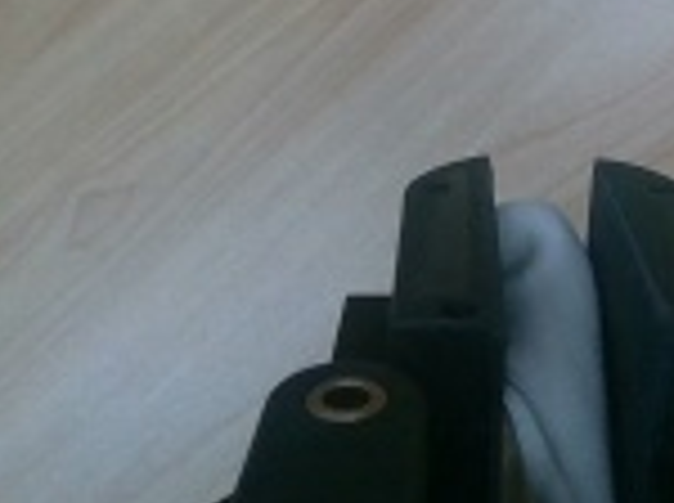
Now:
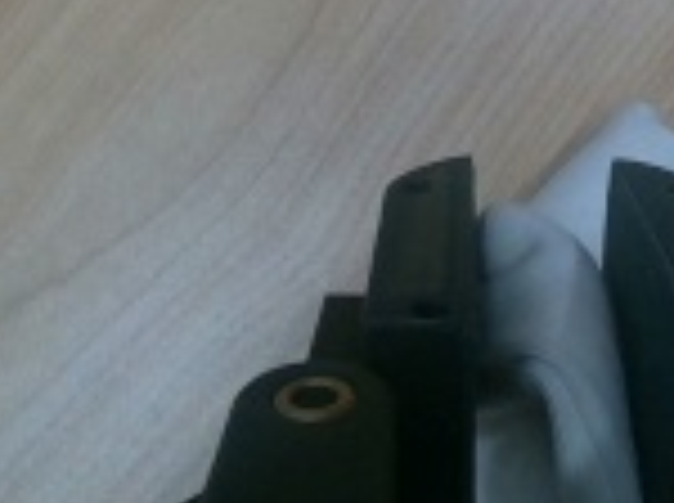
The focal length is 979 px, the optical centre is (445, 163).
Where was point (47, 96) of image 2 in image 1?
[546, 9]
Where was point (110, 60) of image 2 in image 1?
out of view
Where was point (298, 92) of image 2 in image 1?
out of view
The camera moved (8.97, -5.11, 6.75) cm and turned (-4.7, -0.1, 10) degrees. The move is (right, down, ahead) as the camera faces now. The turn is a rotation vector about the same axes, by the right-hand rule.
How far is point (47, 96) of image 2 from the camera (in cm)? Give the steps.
In image 1: (546, 9)
Lens distortion: small
Without the rotation = (546, 9) rotated by (4.7, 0.1, -10) degrees = (514, -90)
Parallax in x = 514 - 47 = 467 px
Pixels from centre = 514 - 445 = 69 px
Depth = (focal length * move right - pixels from centre * move ahead) / parallax = (979 * 8.97 - 69 * 6.75) / 467 = (8781.63 - 465.75) / 467 = 8315.88 / 467 = 17.8 cm
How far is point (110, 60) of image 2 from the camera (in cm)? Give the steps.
In image 1: out of view, so can't triangulate
Depth by eye: about 17.7 cm
